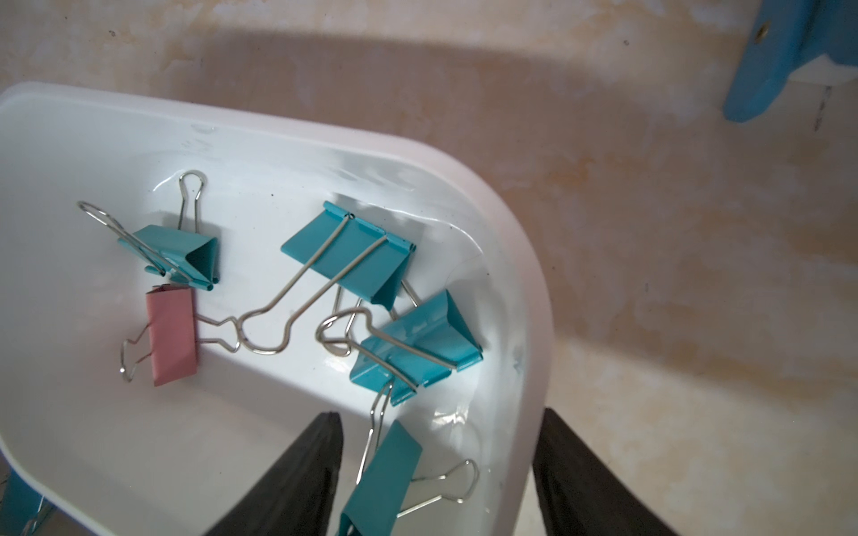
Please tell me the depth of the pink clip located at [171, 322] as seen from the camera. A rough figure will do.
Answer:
I'd estimate 18 centimetres.
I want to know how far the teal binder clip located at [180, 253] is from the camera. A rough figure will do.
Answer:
17 centimetres.
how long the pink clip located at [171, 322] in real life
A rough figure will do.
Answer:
close to 6 centimetres
